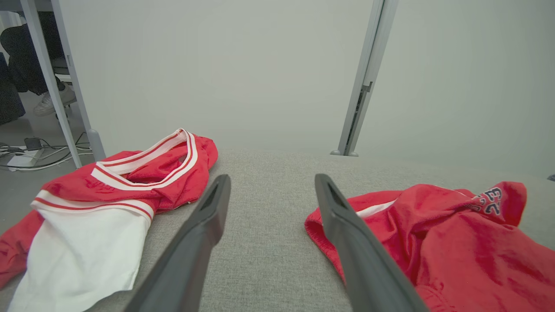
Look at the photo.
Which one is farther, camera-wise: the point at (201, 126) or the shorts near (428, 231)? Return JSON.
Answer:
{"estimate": "point at (201, 126)"}
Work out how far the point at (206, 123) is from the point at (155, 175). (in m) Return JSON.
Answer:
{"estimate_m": 0.551}
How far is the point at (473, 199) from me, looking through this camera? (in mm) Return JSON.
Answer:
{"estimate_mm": 249}
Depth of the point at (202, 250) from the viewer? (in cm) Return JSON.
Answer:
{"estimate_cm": 6.9}
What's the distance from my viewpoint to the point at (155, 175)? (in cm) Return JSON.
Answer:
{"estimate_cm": 28.8}
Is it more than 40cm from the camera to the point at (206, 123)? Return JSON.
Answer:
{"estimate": true}
